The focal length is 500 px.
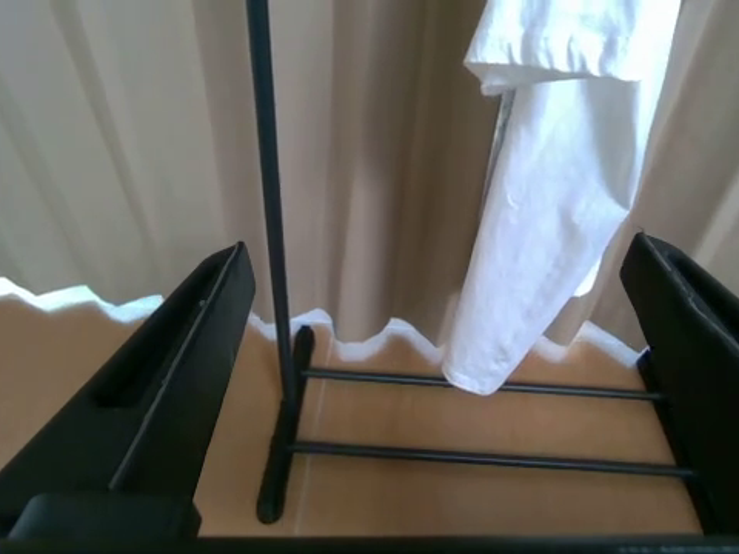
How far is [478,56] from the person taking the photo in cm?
37.7

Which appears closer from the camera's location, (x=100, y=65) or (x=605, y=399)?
(x=100, y=65)

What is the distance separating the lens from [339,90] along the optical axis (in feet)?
2.606

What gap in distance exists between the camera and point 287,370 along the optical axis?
925 millimetres

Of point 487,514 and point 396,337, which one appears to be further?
point 396,337

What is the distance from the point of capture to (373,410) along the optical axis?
101.0cm

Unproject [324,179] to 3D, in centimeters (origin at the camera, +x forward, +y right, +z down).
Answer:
(92.8, -8.0, -17.9)

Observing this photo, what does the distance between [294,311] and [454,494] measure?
52.6cm

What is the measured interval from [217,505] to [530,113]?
77.8cm

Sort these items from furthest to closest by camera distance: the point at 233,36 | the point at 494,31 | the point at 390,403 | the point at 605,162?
the point at 390,403 → the point at 233,36 → the point at 605,162 → the point at 494,31

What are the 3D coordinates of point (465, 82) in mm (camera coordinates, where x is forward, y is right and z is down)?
(770, 151, -303)

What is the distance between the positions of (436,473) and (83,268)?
912mm

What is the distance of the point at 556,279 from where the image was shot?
51.4 centimetres

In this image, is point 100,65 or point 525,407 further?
point 525,407

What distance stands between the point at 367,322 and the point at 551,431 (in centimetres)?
44.2

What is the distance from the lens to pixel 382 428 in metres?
0.978

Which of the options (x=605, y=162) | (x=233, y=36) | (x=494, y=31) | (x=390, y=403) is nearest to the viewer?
(x=494, y=31)

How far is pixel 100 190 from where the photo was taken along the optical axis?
1045 millimetres

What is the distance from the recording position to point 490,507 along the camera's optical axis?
86.1 centimetres

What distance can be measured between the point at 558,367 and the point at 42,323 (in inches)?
47.69

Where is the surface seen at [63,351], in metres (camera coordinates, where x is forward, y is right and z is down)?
(1.171, -0.682, 0.168)

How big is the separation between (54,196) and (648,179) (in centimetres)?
118.1

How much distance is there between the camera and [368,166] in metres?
0.853
